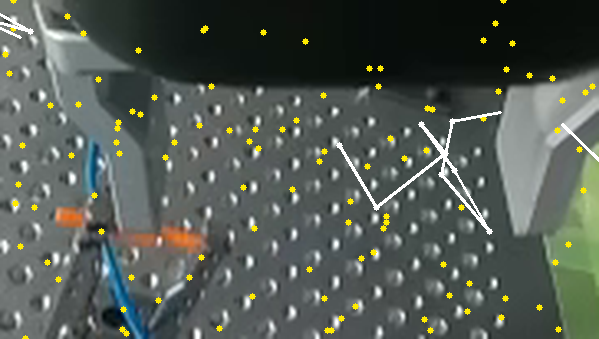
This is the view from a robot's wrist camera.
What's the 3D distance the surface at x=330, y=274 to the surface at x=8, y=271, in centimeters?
Close to 13.7 cm.
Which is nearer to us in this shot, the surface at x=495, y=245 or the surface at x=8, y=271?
The surface at x=8, y=271.
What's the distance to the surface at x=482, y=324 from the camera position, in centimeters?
I'd estimate 45.1 cm.
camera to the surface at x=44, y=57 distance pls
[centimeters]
44.9 cm, roughly.
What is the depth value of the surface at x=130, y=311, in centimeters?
Roughly 24.8 cm from the viewpoint.
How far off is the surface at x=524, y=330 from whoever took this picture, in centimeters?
Roughly 45.8 cm.
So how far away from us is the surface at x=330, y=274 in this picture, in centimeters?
That's 43.6 cm.
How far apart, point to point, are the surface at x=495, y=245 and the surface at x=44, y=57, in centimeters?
About 22.9 cm.
